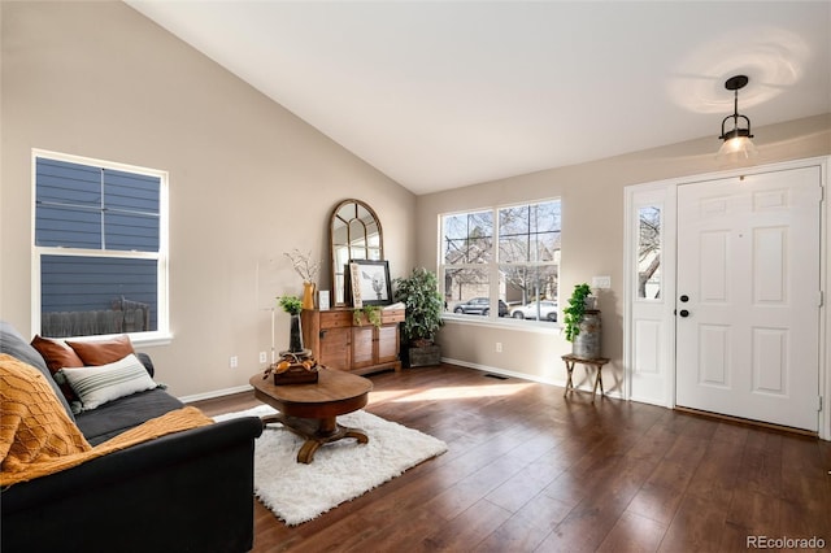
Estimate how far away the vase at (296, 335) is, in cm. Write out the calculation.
Endpoints: (296, 314), (296, 353)
Actual size ≈ 32.0 cm
Apparent size = 353 − 314 = 39 px
Focal length ≈ 380 px
Depth = focal length × actual size / apparent size = 380 × 32.0 / 39 = 311.8 cm
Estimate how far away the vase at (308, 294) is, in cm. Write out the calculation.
Endpoints: (308, 281), (307, 309)
Actual size ≈ 31.8 cm
Apparent size = √((308 − 307)² + (309 − 281)²) = 28 px
Depth = focal length × actual size / apparent size = 380 × 31.8 / 28 = 431.6 cm
